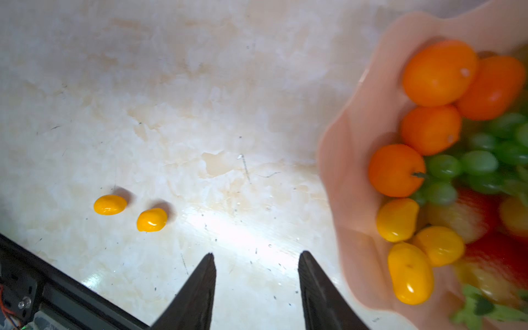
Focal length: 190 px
sideways + vertical offset from gripper axis to the fruit bowl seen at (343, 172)
a: right 75 mm; up 5 mm
b: left 75 mm; up 5 mm
-> a
How much reach is still needed along the approach axis to get level with the fruit bowl?
a: 39 mm
b: 80 mm
c: 165 mm
-> b
